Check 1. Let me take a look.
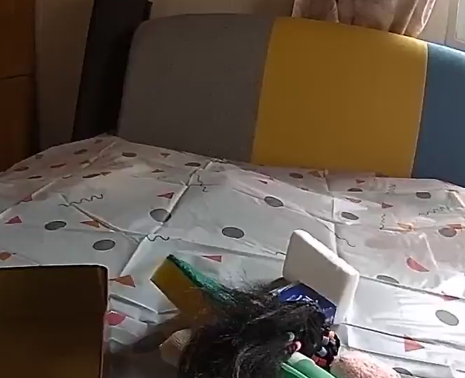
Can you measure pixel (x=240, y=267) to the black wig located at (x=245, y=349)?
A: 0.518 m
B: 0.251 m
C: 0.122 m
B
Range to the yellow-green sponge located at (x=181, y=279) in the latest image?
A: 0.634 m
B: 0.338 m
B
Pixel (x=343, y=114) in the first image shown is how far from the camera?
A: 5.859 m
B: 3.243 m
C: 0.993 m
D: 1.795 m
C
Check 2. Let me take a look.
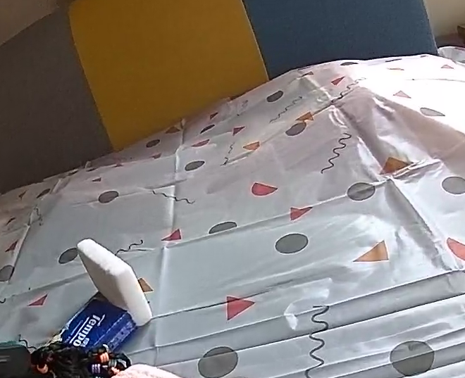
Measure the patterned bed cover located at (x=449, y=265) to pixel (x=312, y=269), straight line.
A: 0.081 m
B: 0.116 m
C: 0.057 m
B
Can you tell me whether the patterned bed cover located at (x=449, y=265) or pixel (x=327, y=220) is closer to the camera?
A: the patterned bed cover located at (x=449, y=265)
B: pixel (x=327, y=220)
A
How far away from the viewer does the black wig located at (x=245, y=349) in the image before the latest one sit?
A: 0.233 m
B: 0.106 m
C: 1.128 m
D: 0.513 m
A
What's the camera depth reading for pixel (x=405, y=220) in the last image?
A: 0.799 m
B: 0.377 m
B
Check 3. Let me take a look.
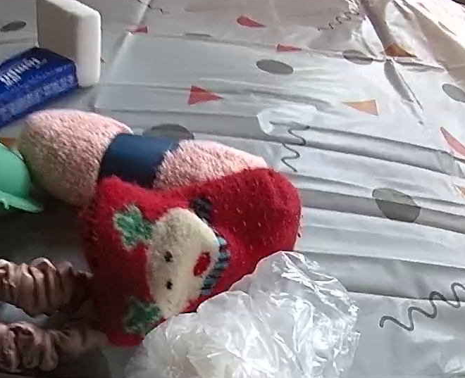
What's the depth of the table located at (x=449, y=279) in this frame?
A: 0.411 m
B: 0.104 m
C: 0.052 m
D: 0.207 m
D
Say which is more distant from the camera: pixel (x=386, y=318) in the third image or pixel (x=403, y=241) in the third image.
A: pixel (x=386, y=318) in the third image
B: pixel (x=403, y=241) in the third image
B
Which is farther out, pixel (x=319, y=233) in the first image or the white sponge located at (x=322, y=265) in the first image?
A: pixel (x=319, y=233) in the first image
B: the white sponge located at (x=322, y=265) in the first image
A
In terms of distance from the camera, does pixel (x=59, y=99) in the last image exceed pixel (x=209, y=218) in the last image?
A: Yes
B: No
A
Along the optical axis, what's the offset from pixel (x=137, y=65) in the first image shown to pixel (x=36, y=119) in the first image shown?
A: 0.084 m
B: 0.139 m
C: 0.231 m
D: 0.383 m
D
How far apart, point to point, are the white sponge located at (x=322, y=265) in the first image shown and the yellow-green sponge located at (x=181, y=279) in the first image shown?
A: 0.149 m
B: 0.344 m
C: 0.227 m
A
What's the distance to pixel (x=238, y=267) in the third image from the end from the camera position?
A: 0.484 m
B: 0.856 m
A
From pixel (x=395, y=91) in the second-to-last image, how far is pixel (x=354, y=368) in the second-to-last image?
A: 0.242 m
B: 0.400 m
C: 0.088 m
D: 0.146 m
B
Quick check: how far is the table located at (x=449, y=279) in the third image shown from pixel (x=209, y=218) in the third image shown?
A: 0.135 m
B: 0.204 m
A
